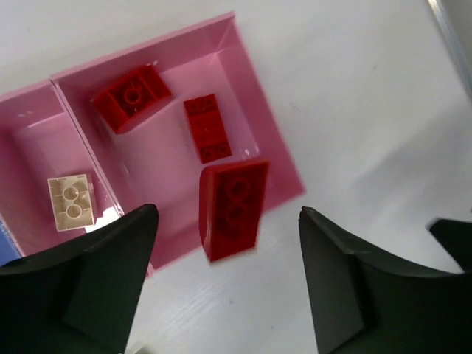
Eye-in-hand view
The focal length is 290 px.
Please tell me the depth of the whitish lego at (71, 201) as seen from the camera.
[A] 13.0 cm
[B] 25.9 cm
B
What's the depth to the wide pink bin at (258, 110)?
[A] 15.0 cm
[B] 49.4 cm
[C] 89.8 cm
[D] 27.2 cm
D
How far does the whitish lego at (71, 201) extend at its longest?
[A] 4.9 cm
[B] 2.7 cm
A
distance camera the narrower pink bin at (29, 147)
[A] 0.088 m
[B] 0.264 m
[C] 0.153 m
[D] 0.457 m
B
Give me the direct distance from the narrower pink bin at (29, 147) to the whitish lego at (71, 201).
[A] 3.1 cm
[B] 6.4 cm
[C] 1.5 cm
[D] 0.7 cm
B
